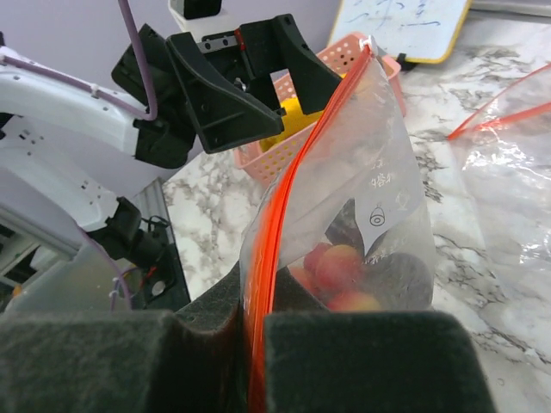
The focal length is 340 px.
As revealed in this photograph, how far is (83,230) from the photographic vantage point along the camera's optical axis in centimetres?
55.3

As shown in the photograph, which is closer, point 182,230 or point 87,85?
point 87,85

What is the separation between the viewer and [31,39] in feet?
2.121

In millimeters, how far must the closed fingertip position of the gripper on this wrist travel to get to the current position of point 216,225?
503

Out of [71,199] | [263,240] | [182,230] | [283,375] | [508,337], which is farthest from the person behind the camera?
[182,230]

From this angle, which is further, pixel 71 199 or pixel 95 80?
pixel 95 80

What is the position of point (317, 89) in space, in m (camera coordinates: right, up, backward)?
(0.039, 0.115, -0.327)

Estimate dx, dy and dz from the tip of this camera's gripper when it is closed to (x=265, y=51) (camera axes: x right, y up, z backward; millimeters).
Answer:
(-5, 173, -184)

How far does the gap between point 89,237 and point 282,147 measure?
0.358 meters

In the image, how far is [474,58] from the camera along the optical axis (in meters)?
0.545

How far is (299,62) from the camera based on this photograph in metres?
0.328

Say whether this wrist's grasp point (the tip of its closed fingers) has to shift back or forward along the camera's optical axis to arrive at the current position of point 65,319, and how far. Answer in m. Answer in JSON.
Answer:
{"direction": "back", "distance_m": 0.115}

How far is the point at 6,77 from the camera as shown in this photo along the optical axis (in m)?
0.363

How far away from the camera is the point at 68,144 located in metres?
0.771

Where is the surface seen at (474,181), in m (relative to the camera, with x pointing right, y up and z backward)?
(0.245, 0.033, -0.416)

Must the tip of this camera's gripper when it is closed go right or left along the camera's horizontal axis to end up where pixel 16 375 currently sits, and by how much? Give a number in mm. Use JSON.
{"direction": "left", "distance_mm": 17}

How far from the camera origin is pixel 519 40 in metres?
0.518

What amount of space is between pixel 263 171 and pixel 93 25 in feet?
1.550

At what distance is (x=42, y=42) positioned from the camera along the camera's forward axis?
2.148 ft

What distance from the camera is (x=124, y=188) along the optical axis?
0.877m

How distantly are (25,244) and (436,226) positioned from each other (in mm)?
2543

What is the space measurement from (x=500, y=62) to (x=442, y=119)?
0.421 feet

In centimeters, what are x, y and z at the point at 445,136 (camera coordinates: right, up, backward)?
(24.1, 10.3, -48.2)

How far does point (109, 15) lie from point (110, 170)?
1.143 ft

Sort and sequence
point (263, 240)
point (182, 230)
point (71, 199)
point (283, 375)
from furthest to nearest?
point (182, 230)
point (71, 199)
point (263, 240)
point (283, 375)

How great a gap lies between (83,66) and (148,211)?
0.337m

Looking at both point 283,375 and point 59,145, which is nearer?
point 283,375
